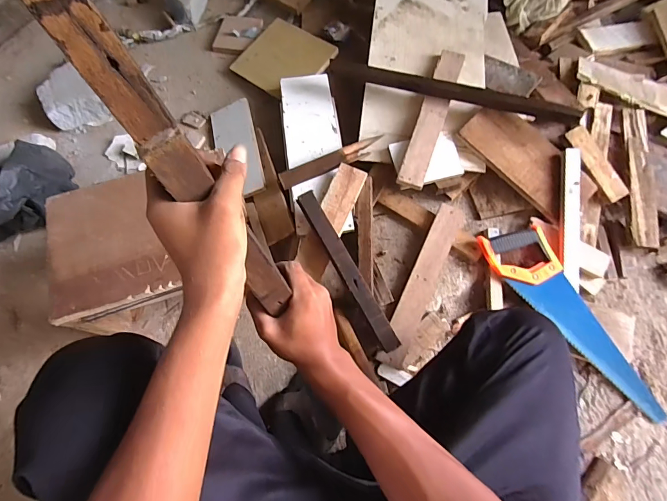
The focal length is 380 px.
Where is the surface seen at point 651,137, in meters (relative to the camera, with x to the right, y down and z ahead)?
(0.687, -0.249, 0.874)

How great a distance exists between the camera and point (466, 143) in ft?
2.653

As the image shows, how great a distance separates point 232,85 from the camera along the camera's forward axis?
0.951 meters

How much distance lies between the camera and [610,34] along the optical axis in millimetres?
966

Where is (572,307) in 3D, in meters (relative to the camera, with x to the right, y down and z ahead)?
(0.459, 0.108, 0.791)

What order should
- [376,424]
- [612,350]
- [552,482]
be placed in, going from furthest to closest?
[612,350]
[552,482]
[376,424]

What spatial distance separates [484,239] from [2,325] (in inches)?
39.78

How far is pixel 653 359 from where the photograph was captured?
0.797m

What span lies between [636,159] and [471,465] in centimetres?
75.2

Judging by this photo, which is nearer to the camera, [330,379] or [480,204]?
[330,379]

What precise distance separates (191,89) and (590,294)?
3.411ft

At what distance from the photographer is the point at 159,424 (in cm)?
25.4

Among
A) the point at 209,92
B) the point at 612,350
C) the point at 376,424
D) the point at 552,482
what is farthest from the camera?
the point at 209,92

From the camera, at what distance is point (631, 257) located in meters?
0.845

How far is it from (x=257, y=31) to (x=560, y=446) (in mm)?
1091

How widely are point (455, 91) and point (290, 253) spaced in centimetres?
49.5

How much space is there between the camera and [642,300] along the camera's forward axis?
2.719 ft

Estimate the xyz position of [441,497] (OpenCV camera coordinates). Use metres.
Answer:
(0.091, 0.213, 0.354)

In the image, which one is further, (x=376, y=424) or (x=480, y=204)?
(x=480, y=204)

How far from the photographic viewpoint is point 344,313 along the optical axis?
2.392 ft

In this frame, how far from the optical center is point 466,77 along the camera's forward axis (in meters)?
0.850

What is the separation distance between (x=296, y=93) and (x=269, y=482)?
0.762 meters
